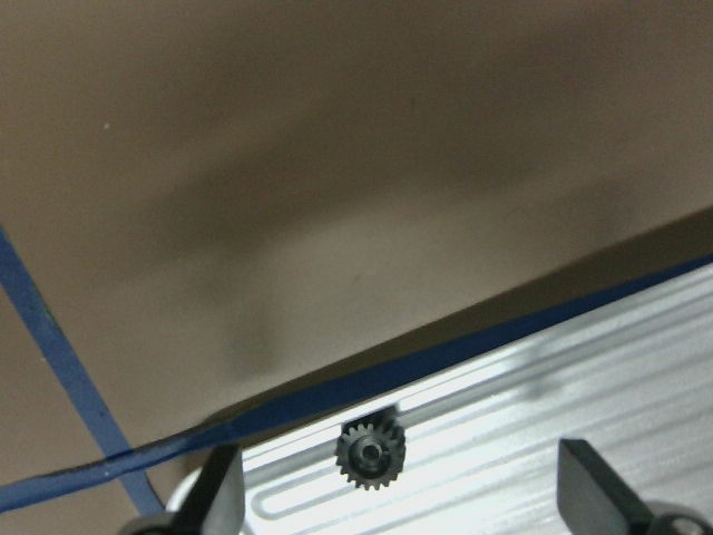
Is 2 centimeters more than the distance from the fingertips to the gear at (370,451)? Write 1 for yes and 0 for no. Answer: 1
